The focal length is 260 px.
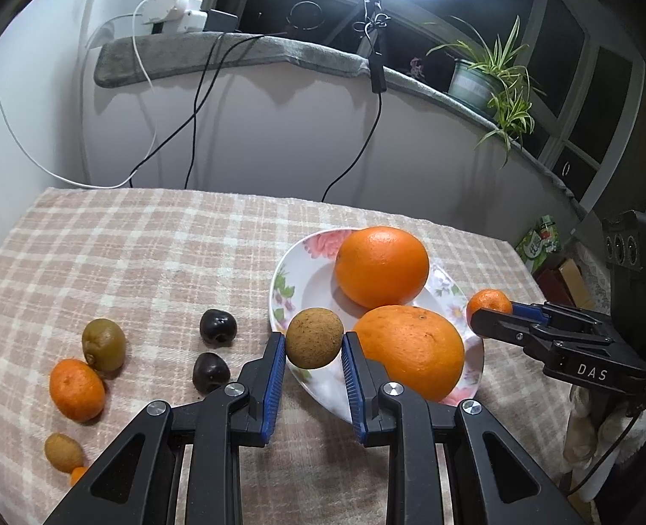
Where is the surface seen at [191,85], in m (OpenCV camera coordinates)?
(-0.192, -0.268, 0.291)

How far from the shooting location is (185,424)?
2.37 inches

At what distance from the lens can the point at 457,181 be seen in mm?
514

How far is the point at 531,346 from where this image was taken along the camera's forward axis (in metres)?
0.118

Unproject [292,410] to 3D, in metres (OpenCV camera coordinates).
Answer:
(-0.018, 0.091, 0.143)

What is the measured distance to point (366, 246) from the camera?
18.3 cm

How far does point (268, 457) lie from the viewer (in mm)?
116

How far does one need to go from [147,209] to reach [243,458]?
24.8cm

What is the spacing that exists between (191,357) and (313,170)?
1.250ft

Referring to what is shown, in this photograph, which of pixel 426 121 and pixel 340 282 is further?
pixel 426 121

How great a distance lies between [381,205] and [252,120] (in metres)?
0.307

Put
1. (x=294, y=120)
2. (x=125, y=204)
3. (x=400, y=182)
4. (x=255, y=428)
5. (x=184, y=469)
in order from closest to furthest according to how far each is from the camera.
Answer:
(x=255, y=428) < (x=184, y=469) < (x=125, y=204) < (x=294, y=120) < (x=400, y=182)

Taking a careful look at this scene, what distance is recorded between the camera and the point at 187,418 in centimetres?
6.3

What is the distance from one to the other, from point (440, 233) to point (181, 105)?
444 mm

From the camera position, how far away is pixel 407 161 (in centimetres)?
46.4

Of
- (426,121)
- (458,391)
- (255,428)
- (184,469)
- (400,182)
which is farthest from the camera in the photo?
(400,182)

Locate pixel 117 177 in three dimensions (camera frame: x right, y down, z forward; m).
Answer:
(-0.372, -0.161, 0.351)

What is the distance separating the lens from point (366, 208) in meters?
0.533

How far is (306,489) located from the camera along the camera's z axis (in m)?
0.106

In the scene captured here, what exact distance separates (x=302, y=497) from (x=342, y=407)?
62mm

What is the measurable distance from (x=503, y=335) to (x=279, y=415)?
0.152 m

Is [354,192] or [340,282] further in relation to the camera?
[354,192]

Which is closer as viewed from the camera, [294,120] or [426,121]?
[294,120]
